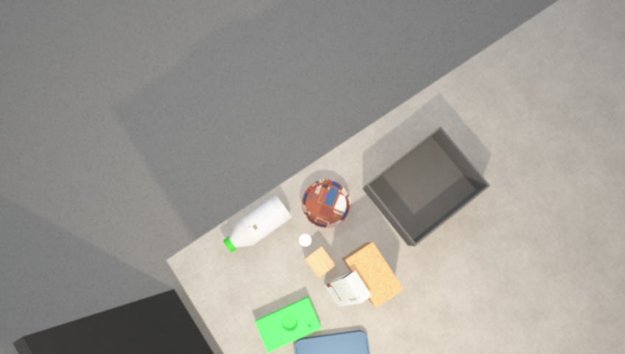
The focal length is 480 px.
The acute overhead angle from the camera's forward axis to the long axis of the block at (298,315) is 69 deg.
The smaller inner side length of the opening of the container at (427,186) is 141 millimetres.
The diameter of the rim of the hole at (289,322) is 31 millimetres.
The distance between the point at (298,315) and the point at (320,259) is 116 millimetres.
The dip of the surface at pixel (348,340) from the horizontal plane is 0 deg.
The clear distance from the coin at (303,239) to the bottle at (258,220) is 44 millimetres.
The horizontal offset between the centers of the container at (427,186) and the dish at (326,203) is 197 millimetres.
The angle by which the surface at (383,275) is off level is 0 deg.
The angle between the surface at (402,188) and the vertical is 90 deg.
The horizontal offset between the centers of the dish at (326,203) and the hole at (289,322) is 242 millimetres.
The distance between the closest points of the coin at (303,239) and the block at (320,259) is 17 millimetres.
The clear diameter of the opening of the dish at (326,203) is 95 millimetres.
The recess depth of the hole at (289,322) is 11 millimetres.
